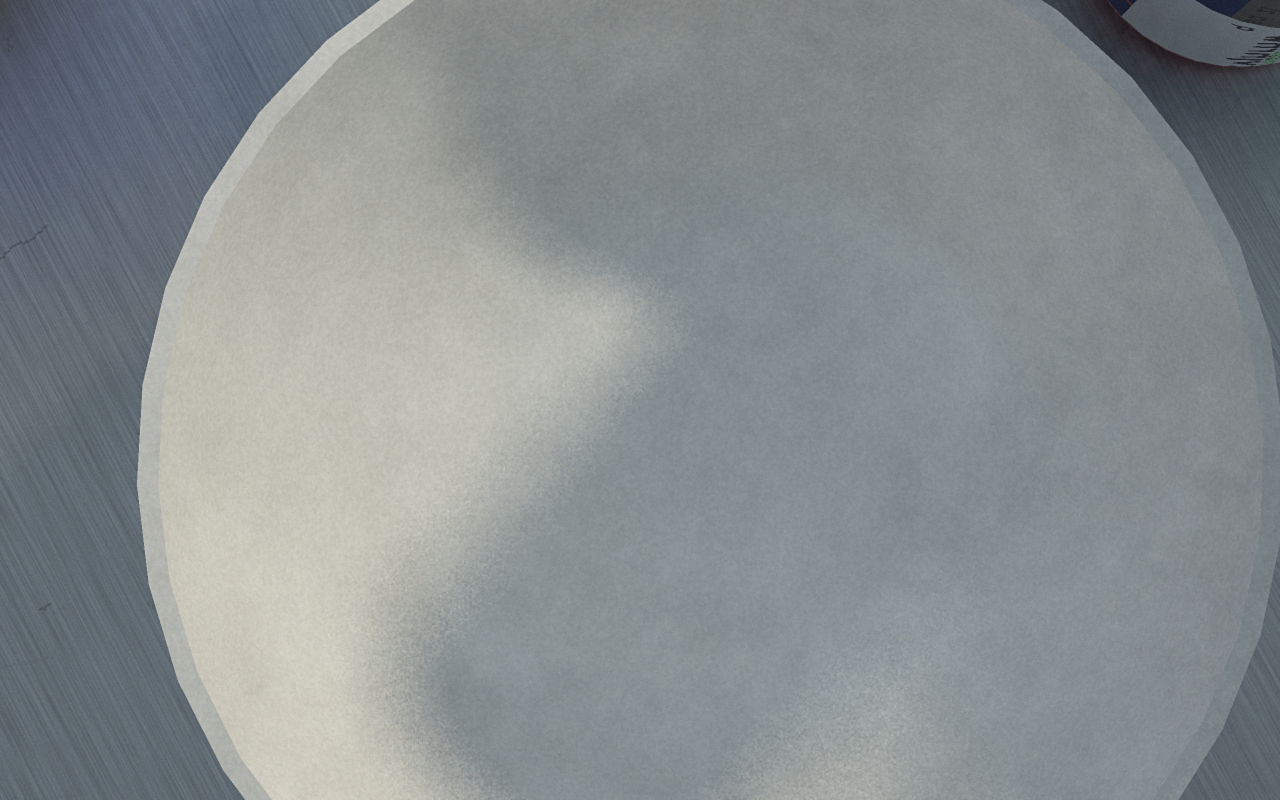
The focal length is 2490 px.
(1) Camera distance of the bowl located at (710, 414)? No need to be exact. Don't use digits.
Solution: Four hundred one millimetres
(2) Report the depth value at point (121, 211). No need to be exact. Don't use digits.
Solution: Four hundred seven millimetres
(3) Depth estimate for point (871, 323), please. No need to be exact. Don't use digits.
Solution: Four hundred two millimetres
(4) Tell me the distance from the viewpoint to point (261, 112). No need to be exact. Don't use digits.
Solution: Three hundred fifty-eight millimetres
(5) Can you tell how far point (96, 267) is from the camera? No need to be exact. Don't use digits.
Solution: Four hundred seven millimetres
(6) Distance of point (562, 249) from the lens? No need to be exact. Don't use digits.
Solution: Four hundred one millimetres
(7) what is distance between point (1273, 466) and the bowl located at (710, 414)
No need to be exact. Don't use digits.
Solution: Ninety-two millimetres
